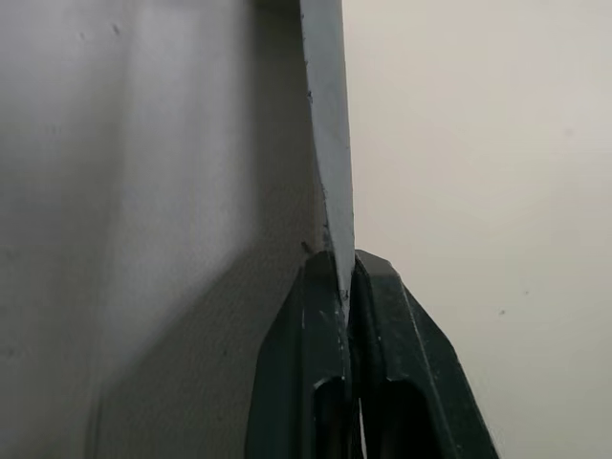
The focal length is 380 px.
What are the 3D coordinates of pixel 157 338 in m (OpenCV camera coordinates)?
(-0.037, 0.027, 0.093)

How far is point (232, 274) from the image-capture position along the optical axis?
0.102 m

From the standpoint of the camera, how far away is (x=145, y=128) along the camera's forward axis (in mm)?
117

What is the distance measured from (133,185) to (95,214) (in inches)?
0.52

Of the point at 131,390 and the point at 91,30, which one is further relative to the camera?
the point at 91,30

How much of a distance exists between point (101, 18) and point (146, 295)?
0.325 ft

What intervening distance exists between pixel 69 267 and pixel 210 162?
4.8 centimetres

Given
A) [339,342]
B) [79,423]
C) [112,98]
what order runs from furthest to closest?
[112,98] > [79,423] > [339,342]

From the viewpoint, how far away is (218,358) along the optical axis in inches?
3.66

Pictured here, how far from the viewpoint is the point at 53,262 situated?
0.098 meters

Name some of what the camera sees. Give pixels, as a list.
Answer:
- thin wall (324, 143)

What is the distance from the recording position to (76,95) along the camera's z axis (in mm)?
118

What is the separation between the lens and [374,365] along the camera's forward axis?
0.061m

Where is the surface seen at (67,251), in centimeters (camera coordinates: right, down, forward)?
(-6.4, 0.6, 10.0)

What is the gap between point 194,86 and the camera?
0.404 ft

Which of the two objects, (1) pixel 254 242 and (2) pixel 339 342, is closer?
(2) pixel 339 342

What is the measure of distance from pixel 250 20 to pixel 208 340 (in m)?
0.109

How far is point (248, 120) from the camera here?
120 millimetres
